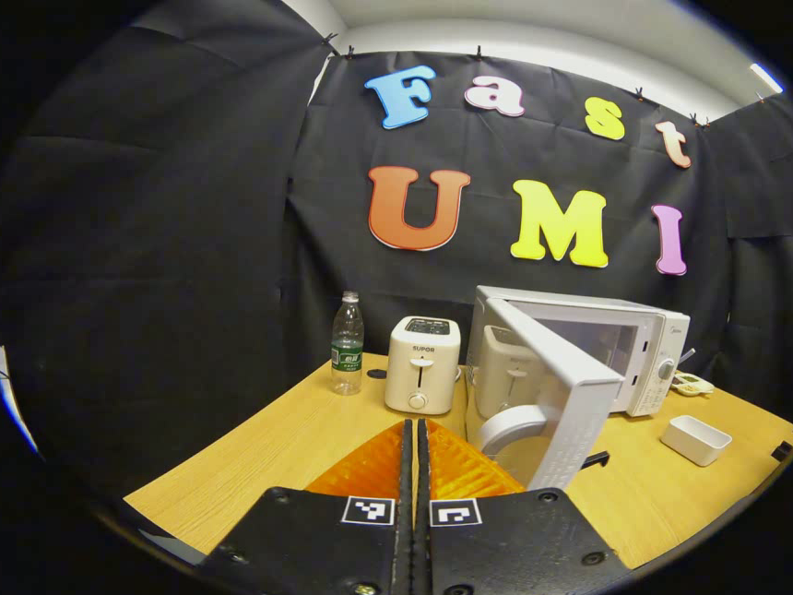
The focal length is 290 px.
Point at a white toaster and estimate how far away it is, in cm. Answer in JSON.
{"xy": [423, 339], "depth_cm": 44.5}
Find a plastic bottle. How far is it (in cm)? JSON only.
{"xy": [349, 321], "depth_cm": 49.5}
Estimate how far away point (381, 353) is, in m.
0.82
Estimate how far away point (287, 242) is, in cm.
77.5
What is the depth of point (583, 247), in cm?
81.6
